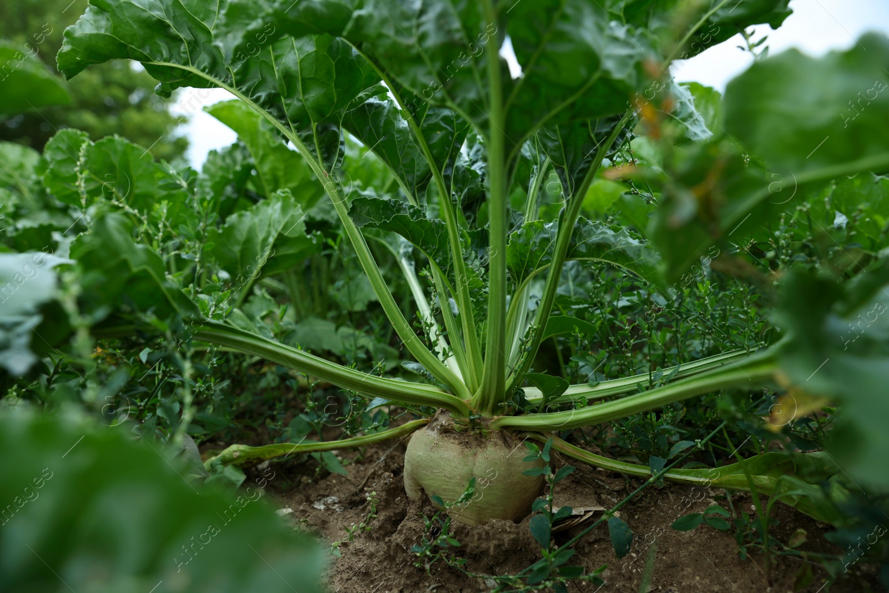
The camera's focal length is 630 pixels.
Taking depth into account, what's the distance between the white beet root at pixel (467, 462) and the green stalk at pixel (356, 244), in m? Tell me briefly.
roughly 0.211 m
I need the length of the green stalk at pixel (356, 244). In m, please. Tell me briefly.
Roughly 0.394 m.
